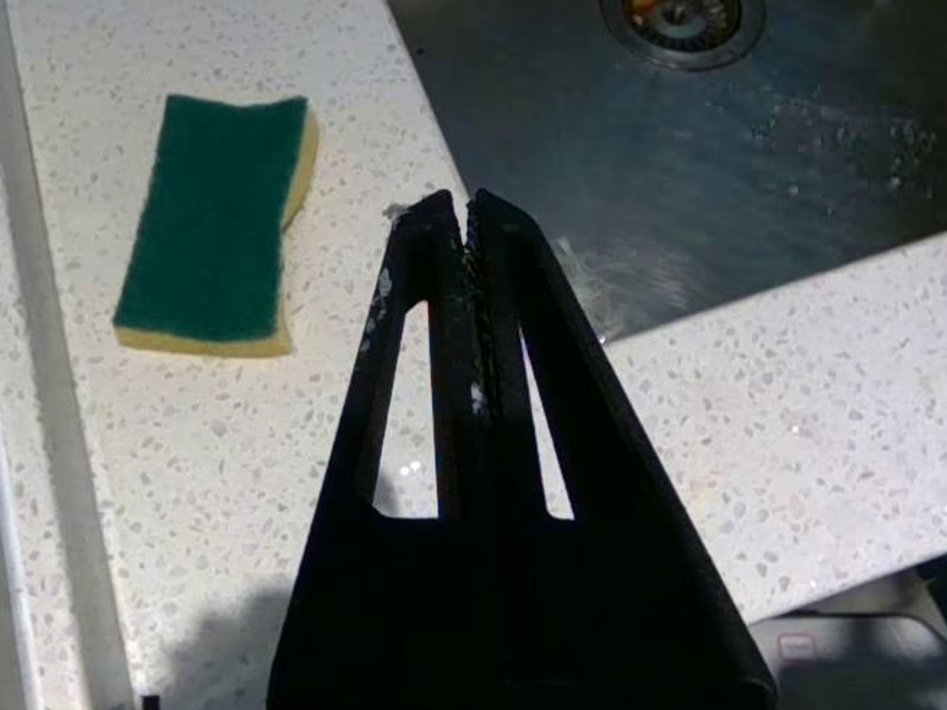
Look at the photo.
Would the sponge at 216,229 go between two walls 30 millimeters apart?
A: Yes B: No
B
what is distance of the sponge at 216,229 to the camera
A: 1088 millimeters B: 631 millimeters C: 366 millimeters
C
